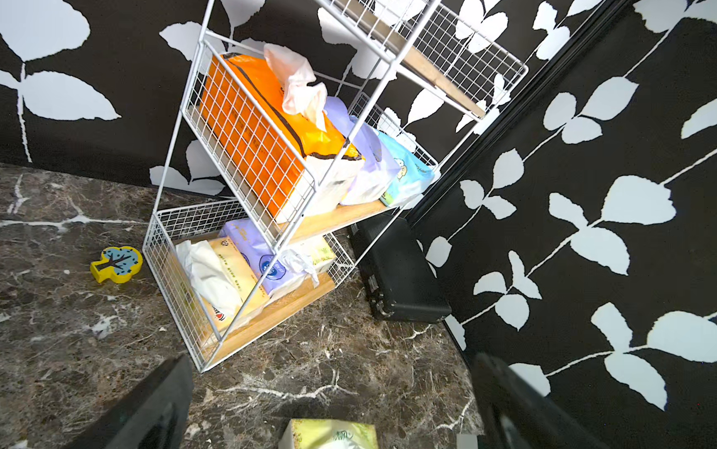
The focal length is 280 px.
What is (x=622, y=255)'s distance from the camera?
0.616 meters

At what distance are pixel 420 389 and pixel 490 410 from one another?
554mm

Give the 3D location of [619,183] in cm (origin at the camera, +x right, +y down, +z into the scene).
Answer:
(54.5, -8.2, 62.8)

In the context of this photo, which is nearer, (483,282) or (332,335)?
(332,335)

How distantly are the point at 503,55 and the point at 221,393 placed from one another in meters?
0.806

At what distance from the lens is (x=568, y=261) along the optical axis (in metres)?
0.678

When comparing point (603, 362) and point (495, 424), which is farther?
point (603, 362)

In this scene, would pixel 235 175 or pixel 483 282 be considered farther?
pixel 483 282

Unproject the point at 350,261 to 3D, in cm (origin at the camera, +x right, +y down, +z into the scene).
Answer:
(-2.4, 8.5, 70.3)

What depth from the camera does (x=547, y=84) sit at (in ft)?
2.397

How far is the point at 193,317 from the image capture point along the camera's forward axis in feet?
1.183

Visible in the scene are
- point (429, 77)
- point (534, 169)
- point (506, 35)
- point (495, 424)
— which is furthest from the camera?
point (534, 169)

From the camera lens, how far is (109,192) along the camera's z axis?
1.402 feet

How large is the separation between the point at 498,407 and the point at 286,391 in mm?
400

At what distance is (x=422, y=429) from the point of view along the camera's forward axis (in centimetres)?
52.3

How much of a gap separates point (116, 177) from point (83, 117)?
9.9 cm

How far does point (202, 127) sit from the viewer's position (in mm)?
282

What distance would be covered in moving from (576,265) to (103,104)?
3.115ft

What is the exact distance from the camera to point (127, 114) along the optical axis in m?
0.413

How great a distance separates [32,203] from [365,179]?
459mm

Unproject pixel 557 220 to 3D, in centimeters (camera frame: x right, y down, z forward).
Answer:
(46.7, -1.0, 70.1)

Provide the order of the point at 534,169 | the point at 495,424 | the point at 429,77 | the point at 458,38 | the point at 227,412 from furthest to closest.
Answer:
1. the point at 534,169
2. the point at 458,38
3. the point at 227,412
4. the point at 429,77
5. the point at 495,424

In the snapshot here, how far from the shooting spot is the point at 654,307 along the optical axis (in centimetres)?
58.1
